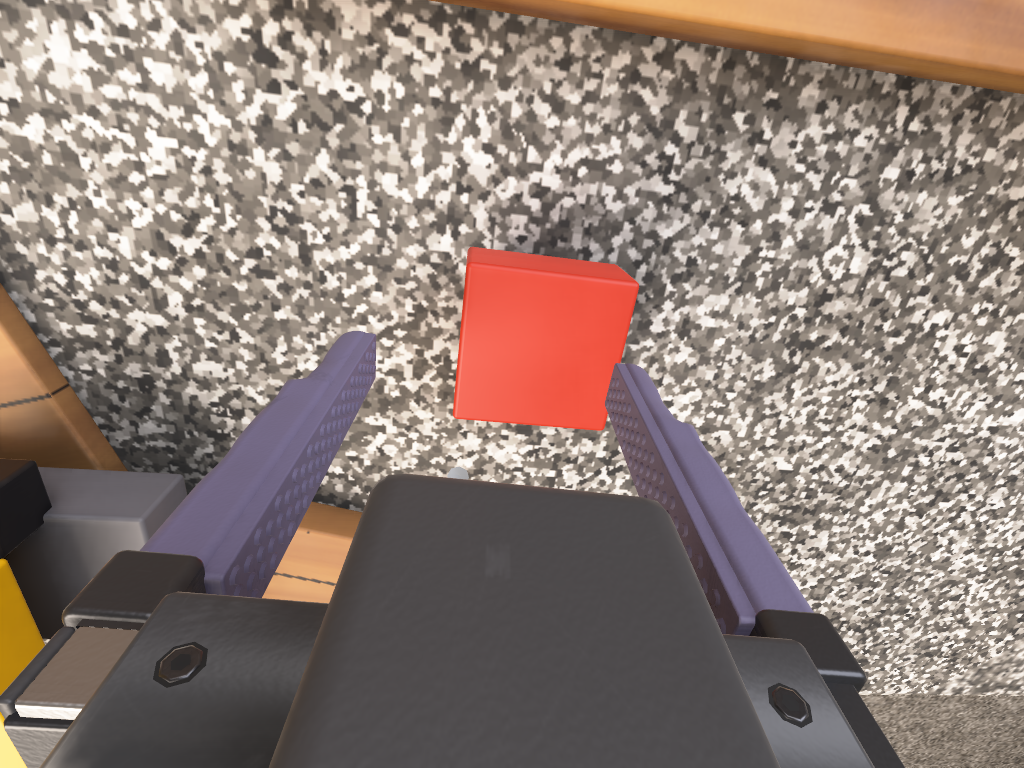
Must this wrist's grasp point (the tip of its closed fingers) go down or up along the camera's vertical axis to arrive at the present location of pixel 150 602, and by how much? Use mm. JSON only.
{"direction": "down", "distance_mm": 34}

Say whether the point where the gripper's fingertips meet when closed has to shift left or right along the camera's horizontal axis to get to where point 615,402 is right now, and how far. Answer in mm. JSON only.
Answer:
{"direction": "right", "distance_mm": 40}

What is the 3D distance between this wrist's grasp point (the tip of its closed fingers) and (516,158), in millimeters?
104

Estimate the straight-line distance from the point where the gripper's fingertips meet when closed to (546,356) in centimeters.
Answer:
3.3

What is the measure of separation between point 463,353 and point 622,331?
2.48 inches

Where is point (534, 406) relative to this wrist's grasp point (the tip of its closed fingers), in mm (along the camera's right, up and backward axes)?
(15, -14, -35)

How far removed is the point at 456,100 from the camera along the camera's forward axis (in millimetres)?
203

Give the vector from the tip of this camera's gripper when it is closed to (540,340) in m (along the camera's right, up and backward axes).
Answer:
(0.017, 0.012, -0.023)

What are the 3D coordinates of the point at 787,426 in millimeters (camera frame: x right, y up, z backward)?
(161, -25, -285)

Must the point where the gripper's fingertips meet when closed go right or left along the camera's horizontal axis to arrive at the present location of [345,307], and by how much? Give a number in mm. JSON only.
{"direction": "left", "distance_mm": 75}

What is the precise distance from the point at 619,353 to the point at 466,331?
0.062 meters

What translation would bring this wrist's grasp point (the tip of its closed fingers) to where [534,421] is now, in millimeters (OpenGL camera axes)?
(15, -21, -38)

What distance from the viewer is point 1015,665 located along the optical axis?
40.3 cm

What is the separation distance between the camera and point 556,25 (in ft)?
0.635

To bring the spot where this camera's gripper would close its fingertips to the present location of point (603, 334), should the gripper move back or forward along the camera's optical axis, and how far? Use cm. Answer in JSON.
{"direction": "forward", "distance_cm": 2.3}

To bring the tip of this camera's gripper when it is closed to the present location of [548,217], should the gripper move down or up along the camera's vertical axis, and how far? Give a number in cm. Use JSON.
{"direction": "up", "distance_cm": 7.2}

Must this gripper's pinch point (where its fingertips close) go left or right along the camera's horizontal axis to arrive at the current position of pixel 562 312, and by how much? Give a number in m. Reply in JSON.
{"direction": "right", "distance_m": 0.025}

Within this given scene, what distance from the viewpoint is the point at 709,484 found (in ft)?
0.360

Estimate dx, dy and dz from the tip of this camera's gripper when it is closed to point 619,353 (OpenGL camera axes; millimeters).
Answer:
(49, 7, -27)

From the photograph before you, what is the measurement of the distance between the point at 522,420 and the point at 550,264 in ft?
0.213
